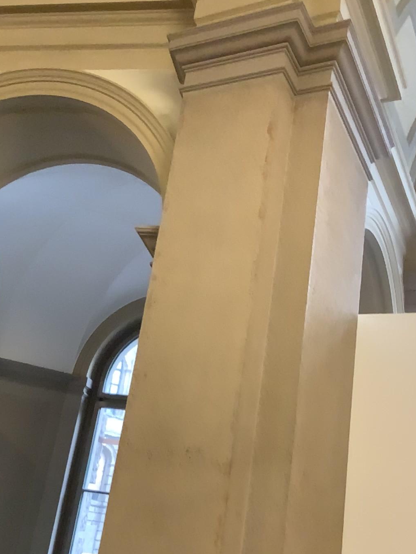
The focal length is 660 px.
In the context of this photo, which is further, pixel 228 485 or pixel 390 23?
pixel 390 23

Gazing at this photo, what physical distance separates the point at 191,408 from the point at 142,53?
222 centimetres

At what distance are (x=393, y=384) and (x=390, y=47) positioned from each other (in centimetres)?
196

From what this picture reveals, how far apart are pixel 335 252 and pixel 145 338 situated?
3.72 feet

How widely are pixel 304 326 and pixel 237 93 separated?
1225mm

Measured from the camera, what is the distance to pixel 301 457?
2.73m

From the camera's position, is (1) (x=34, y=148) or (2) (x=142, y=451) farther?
(1) (x=34, y=148)

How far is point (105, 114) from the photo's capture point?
3878mm

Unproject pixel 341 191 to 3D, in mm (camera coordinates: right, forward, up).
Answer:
(716, 3552, 457)

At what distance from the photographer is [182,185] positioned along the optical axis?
321 cm

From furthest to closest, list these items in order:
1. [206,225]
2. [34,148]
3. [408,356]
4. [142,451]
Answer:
[34,148] → [408,356] → [206,225] → [142,451]

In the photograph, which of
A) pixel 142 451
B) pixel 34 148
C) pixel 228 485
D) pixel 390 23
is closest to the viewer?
pixel 228 485

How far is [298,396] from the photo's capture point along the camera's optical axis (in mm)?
2782

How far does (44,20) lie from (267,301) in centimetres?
238

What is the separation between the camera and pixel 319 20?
343 cm

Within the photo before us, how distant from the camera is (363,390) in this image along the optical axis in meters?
3.54

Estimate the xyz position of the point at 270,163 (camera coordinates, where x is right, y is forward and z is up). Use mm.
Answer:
(287, 3027, 513)

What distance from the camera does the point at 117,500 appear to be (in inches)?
105

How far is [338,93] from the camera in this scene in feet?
11.7

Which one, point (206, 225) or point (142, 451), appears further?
point (206, 225)

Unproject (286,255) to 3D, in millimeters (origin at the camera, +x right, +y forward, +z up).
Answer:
(349, 2936, 94)

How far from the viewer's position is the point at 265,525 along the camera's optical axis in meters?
2.54

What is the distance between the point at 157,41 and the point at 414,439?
264cm
